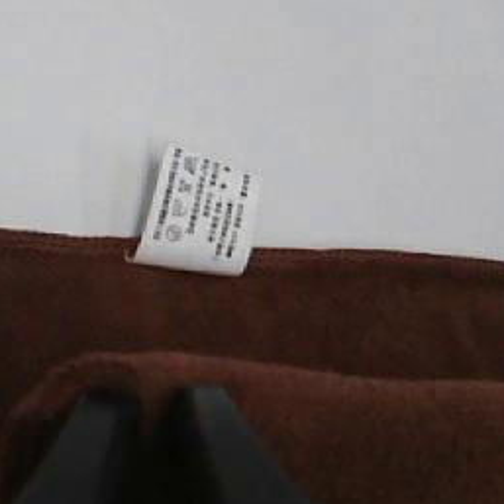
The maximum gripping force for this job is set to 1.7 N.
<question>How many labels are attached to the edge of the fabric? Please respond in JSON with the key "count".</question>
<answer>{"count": 1}</answer>
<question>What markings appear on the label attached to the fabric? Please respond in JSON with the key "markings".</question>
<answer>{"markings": "lines of dark printed text and small care symbols"}</answer>
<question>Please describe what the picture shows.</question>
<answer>A brown piece of fabric with a white printed care label along its edge lies against a pale surface, with dark gripper fingers visible at the bottom of the view.</answer>
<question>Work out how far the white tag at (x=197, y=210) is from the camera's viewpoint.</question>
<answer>8.8 in</answer>
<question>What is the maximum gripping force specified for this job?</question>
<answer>1.7 N</answer>
